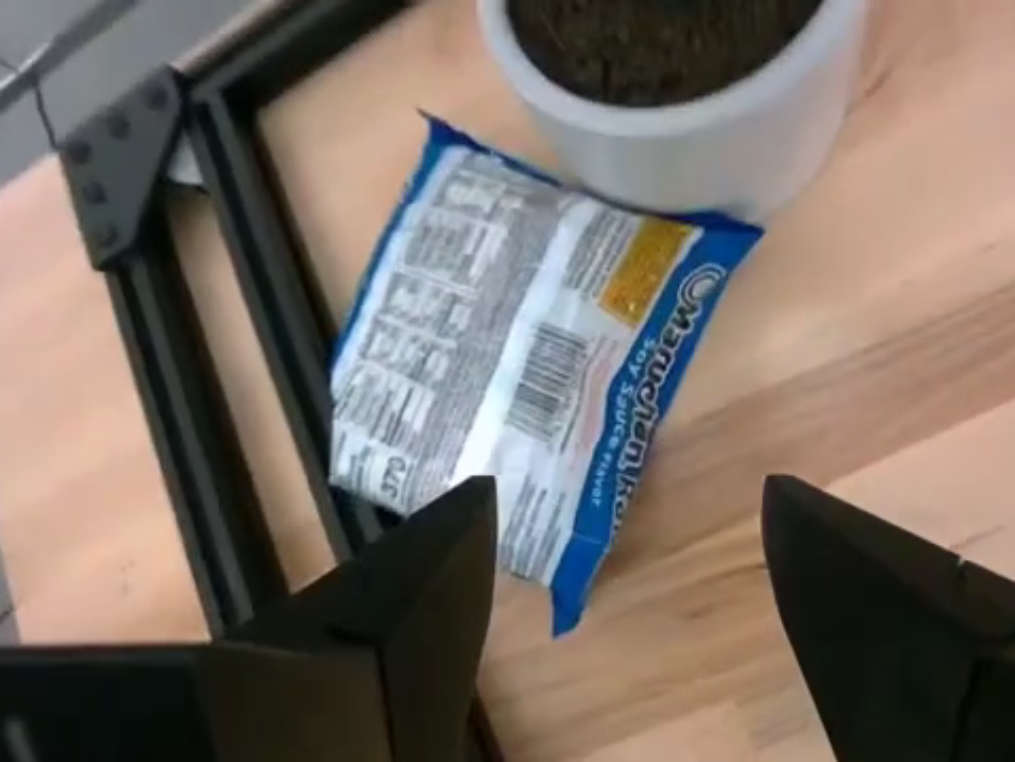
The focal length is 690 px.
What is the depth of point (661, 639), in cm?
22.3
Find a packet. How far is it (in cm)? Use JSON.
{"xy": [538, 298], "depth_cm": 21.4}
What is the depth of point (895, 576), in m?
0.070
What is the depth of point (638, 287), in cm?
21.1
